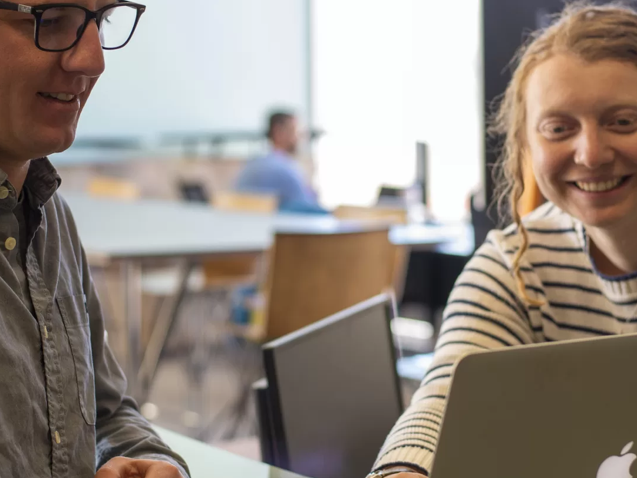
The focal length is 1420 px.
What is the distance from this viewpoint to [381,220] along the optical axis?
6.13 m

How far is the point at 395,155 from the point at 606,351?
8.28 meters

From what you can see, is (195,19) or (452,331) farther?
(195,19)

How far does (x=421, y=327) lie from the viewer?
597 centimetres

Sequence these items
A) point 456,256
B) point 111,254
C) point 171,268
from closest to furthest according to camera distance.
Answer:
point 111,254 < point 456,256 < point 171,268

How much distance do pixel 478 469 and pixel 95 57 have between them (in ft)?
1.54

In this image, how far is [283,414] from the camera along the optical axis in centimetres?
185

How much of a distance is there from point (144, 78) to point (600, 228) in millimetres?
8047

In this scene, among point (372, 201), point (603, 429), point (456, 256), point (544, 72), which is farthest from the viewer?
point (372, 201)

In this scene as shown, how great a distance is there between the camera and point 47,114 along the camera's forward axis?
3.95 ft

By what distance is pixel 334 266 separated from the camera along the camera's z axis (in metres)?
4.93

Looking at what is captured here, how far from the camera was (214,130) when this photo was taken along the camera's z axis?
9.88 meters

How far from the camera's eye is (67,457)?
4.11 ft

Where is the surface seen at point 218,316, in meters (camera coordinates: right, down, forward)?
(-0.62, 0.48, 8.77)

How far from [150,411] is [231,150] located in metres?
3.70

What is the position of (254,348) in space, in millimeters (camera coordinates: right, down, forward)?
(-315, 540, 7006)

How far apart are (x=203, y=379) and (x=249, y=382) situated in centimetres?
77

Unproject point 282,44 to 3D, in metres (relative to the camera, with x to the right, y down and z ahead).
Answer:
(-0.25, -1.37, 10.13)

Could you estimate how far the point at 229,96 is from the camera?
9.92 meters

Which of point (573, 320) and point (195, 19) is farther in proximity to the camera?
point (195, 19)

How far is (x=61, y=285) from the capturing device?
1.35 metres

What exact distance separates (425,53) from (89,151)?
2.25 meters
